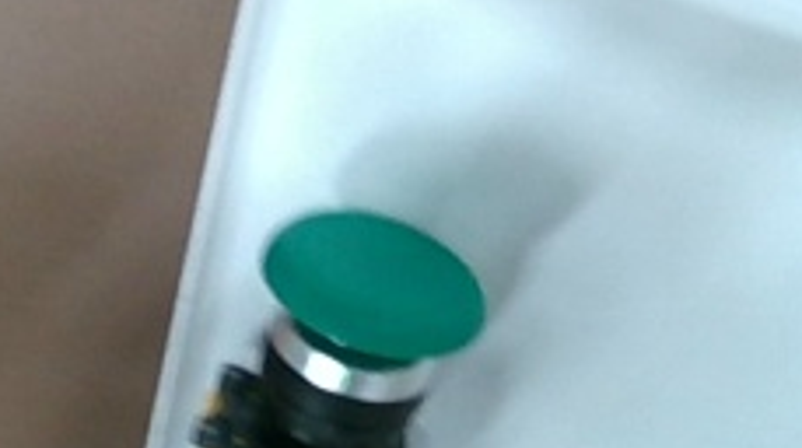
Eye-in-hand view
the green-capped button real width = 25 millimeters
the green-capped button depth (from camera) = 238 millimeters
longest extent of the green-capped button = 39 millimeters
